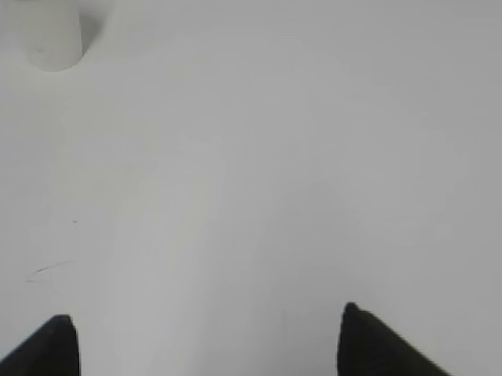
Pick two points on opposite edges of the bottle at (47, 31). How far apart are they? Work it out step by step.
Physical span ≈ 5.4 cm
Endpoints: (18, 35), (80, 28)
Span in pixels = √((80 − 18)² + (35 − 28)²) = 62 px
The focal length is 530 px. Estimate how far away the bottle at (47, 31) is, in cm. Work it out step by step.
Distance from the camera = focal length × physical span / span in pixels = 530 × 5.4 / 62 = 46.2 cm
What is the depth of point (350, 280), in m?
0.377
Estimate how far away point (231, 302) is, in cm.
36.5
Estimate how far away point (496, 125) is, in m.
0.468
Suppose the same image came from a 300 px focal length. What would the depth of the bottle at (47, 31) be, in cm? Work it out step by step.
Distance from the camera = focal length × physical span / span in pixels = 300 × 5.4 / 62 = 26.1 cm
